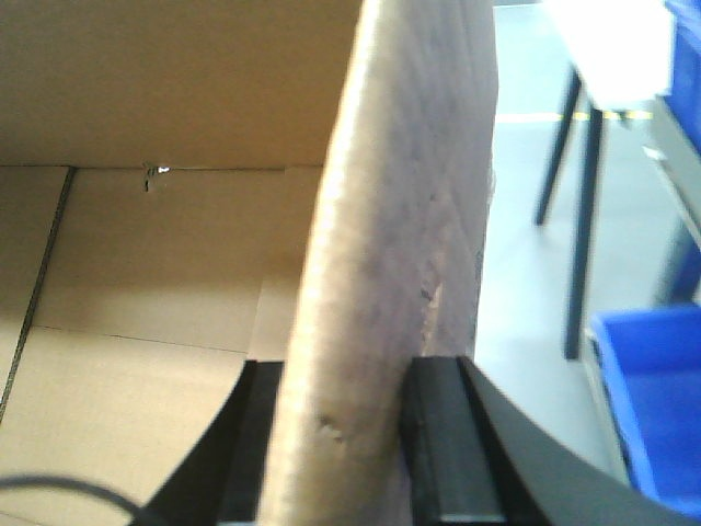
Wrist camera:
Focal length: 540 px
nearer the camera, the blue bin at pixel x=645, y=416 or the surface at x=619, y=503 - the surface at x=619, y=503
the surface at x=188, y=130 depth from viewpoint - 0.328 m
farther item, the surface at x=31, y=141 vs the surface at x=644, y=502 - the surface at x=31, y=141
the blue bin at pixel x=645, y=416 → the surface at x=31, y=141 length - 1.121 m
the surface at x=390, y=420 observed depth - 0.095 m
